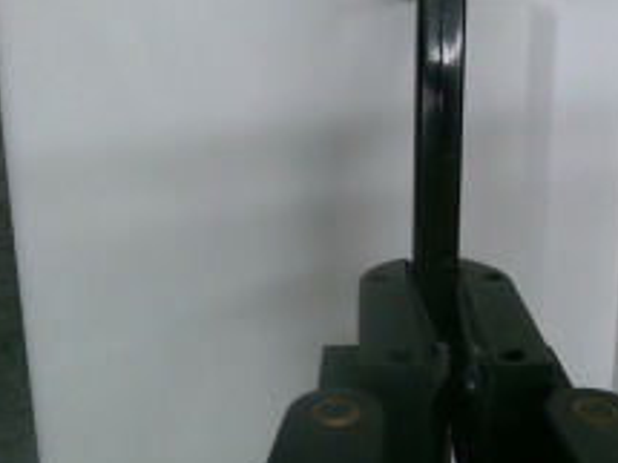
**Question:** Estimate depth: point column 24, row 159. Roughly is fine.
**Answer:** 8 in

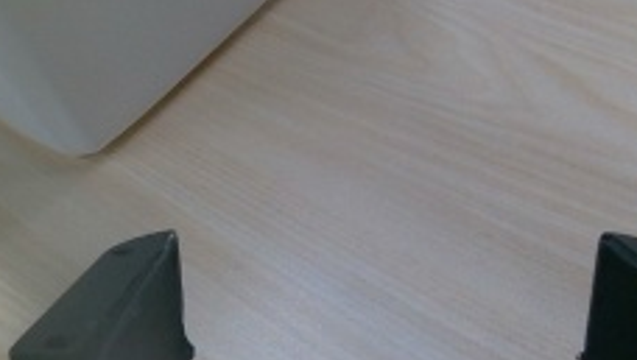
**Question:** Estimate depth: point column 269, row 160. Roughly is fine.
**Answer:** 8 in

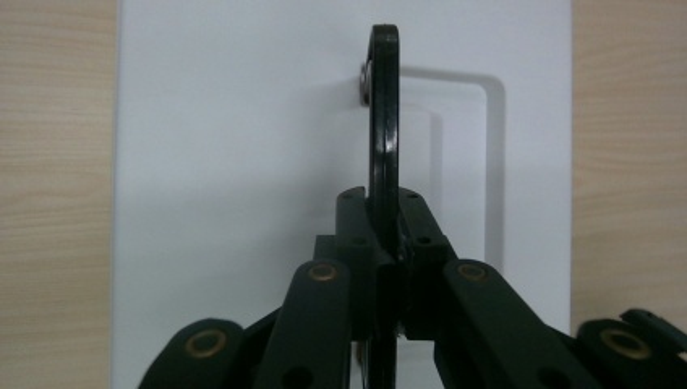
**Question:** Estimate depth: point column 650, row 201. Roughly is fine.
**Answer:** 14 in

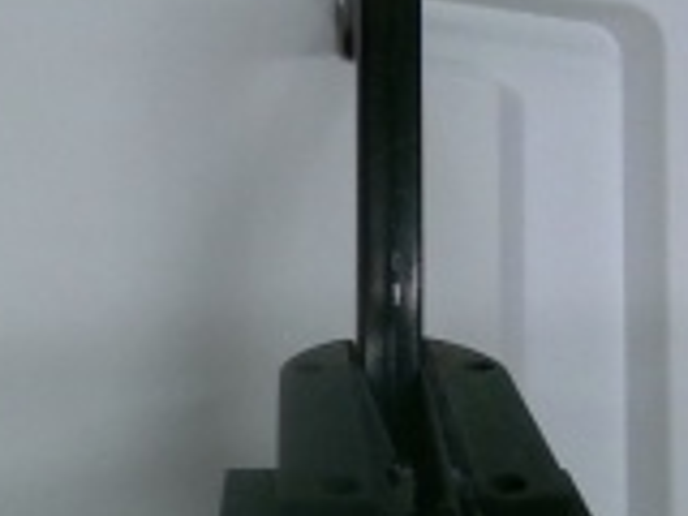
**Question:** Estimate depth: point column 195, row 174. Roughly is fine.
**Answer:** 7 in

